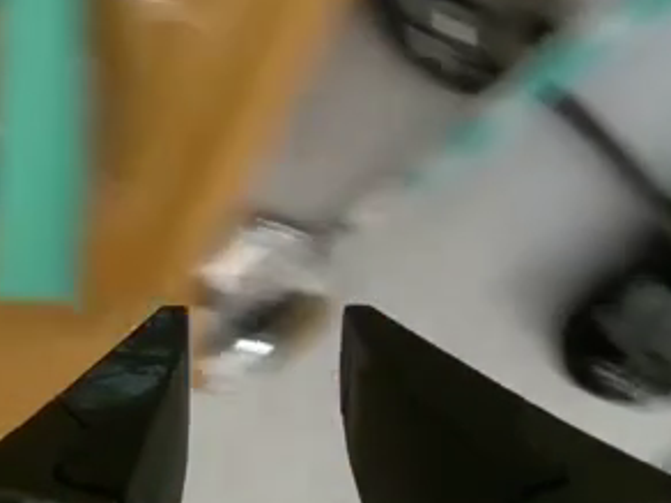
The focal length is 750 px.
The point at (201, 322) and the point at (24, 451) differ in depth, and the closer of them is the point at (24, 451).
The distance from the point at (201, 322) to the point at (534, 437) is 4.9in.
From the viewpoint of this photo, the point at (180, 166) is 7.0in away.
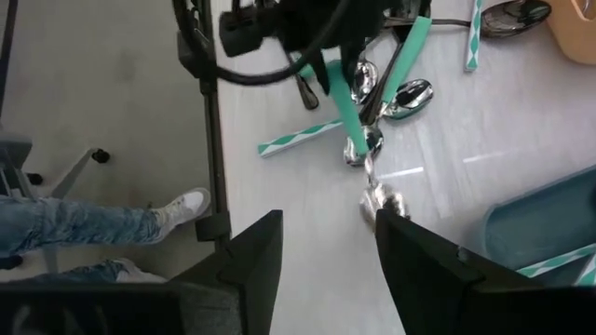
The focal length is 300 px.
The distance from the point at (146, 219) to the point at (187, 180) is 9.3in.
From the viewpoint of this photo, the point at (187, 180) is 50.9in away.
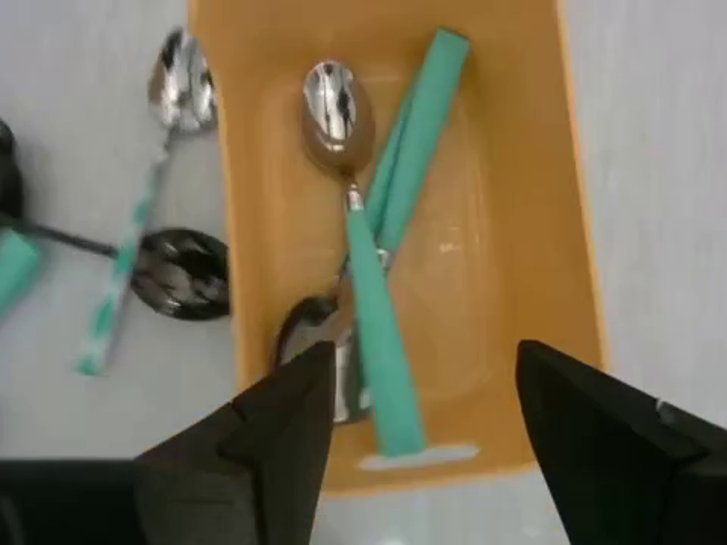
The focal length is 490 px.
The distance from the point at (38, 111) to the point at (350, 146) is 6.3in.
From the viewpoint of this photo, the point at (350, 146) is 9.1in away.
